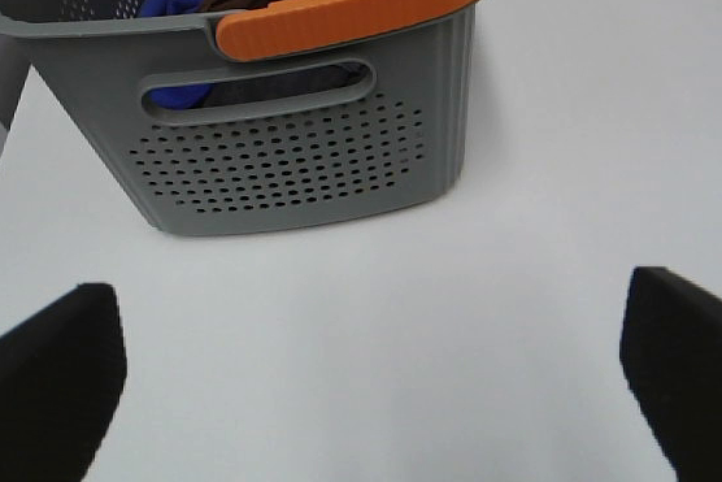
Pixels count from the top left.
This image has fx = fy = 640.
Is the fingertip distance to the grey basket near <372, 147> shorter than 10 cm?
No.
